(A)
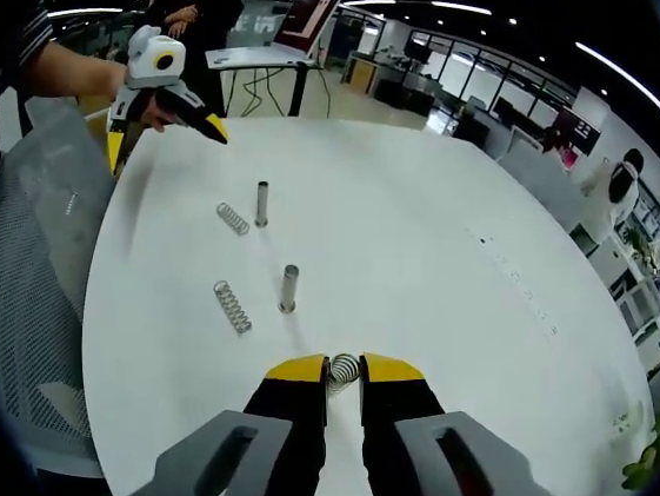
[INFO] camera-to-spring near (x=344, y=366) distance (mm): 118
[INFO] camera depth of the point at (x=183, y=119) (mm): 260
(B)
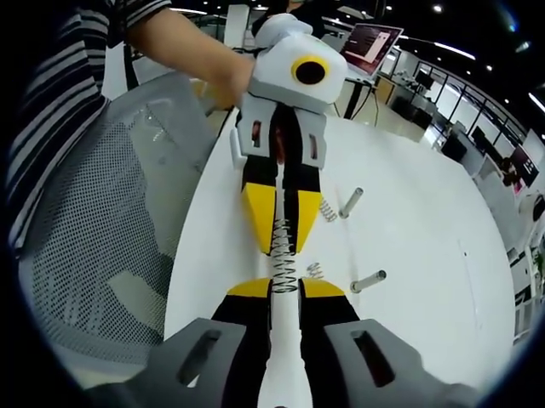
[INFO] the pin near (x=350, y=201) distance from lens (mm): 243
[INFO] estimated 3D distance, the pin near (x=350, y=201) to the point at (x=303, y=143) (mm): 137
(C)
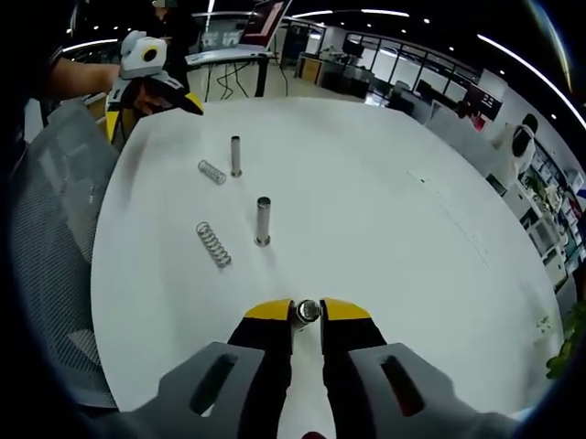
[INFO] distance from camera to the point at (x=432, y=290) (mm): 188
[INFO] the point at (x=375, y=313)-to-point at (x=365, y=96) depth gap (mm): 3860
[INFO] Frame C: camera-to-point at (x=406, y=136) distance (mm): 550
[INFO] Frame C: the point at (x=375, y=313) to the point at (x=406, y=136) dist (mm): 608
